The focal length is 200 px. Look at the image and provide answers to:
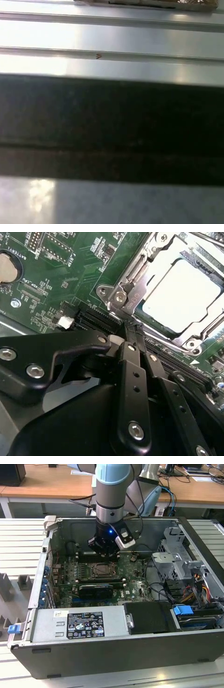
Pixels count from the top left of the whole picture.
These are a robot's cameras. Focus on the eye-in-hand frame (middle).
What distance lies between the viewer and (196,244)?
121 millimetres

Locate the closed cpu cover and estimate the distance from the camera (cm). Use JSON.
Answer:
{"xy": [139, 291], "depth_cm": 13.6}

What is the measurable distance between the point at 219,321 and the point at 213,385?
2.57 inches

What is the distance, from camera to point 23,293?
5.97 inches

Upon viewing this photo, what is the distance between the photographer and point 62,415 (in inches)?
2.52

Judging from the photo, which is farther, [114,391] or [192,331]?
[192,331]

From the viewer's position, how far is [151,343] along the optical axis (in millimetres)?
167

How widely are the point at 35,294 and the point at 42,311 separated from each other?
14 millimetres

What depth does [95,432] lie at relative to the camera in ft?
0.21

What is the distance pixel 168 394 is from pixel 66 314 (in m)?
0.09

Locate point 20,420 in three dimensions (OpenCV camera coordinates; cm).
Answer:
(-2.9, 2.4, 6.4)

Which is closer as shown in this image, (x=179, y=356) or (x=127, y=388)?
(x=127, y=388)

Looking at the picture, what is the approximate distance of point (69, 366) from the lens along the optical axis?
9.7cm

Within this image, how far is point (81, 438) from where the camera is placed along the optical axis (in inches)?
2.35

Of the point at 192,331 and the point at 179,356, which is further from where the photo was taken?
the point at 179,356

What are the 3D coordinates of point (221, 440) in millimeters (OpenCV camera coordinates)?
(47, 42, 84)

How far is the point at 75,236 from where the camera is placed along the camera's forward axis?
12.7cm

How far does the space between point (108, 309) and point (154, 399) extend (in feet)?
0.26
